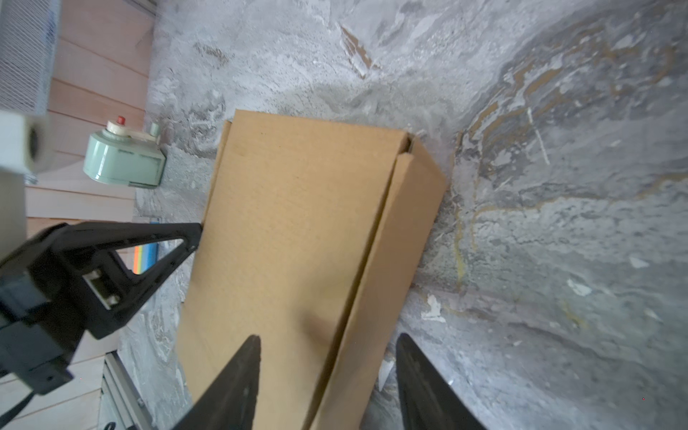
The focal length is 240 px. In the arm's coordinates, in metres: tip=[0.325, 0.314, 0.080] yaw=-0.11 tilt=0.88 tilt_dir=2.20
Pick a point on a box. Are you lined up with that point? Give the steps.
Box: at (326, 197)
Where the gripper would land if it went straight down: (334, 342)
Offset right in the picture ≈ -0.006 m
Offset up in the picture ≈ 0.058 m
Picture right, in the arm's axes = (cos(yaw), sin(yaw)) = (cos(-0.11), sin(-0.11)) = (0.994, -0.110)
Picture up, in the arm's axes = (-sin(yaw), cos(yaw)) = (0.110, 0.994)
Move = offset right × picture right + offset up × picture up = -0.006 × (0.994, -0.110) + 0.058 × (0.110, 0.994) = (0.000, 0.058) m
Goal = tip + move = (0.325, 0.314) + (0.000, 0.058) = (0.325, 0.372) m
Length of the move = √(0.000² + 0.058²) = 0.058 m
Lined up (within 0.02 m)? 0.058 ≥ 0.02, so no
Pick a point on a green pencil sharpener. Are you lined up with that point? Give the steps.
Green pencil sharpener: at (125, 158)
Where the gripper would land if it went straight down: (334, 342)
Offset right in the picture ≈ -0.382 m
Offset up in the picture ≈ 0.158 m
Picture right, in the arm's axes = (cos(yaw), sin(yaw)) = (cos(-0.11), sin(-0.11)) = (0.994, -0.110)
Picture up, in the arm's axes = (-sin(yaw), cos(yaw)) = (0.110, 0.994)
Move = offset right × picture right + offset up × picture up = -0.382 × (0.994, -0.110) + 0.158 × (0.110, 0.994) = (-0.362, 0.199) m
Goal = tip + move = (0.325, 0.314) + (-0.362, 0.199) = (-0.037, 0.513) m
Length of the move = √((-0.362)² + 0.199²) = 0.413 m
Lined up (within 0.02 m)? 0.413 ≥ 0.02, so no
